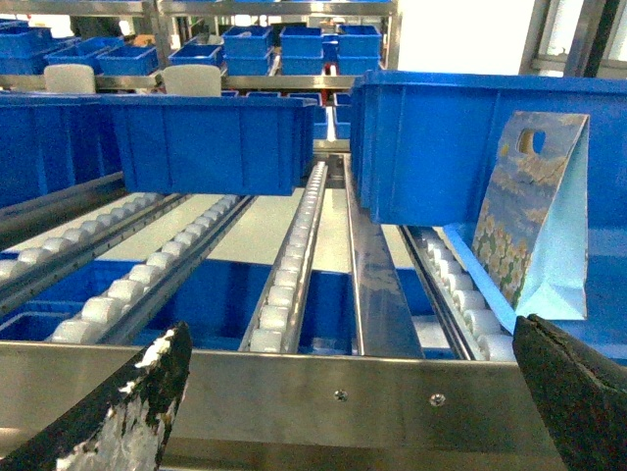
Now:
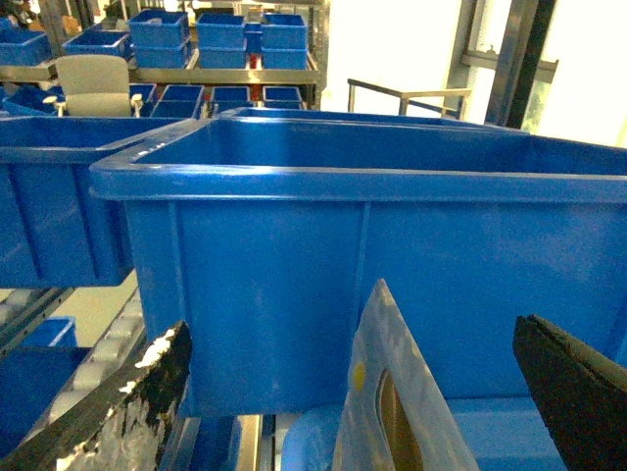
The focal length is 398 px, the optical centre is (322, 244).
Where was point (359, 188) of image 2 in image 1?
[497, 82]
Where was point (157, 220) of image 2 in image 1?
[392, 98]
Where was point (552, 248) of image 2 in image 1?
[604, 124]
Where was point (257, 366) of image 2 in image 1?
[427, 192]
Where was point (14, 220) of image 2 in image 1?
[232, 145]
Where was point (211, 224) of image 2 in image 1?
[418, 101]
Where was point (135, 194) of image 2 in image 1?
[388, 82]
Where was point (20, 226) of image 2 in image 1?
[234, 150]
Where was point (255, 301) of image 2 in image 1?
[433, 149]
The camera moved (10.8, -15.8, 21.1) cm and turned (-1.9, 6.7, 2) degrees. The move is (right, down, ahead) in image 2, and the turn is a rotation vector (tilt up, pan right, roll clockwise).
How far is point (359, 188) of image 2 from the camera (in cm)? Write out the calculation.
In image 1: (497, 82)
Lens distortion: small
Without the rotation = (497, 82) rotated by (1.9, -6.7, -2) degrees = (440, 69)
Parallax in y = 69 - 188 = -119 px
Pixels from centre = 69 - 244 = -175 px
Depth = (focal length * move down - pixels from centre * move ahead) / parallax = (398 * (-15.8) - (-175) * 21.1) / (-119) = (-6288.4 - (-3692.5)) / (-119) = -2595.9 / (-119) = 21.8 cm
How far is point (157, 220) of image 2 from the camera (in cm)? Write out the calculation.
In image 1: (392, 98)
Lens distortion: small
Without the rotation = (392, 98) rotated by (1.9, -6.7, -2) degrees = (340, 83)
Parallax in x = 340 - 157 = 183 px
Pixels from centre = 340 - 322 = 18 px
Depth = (focal length * move right - pixels from centre * move ahead) / parallax = (398 * 10.8 - 18 * 21.1) / 183 = (4298.4 - 379.8) / 183 = 3918.6 / 183 = 21.4 cm
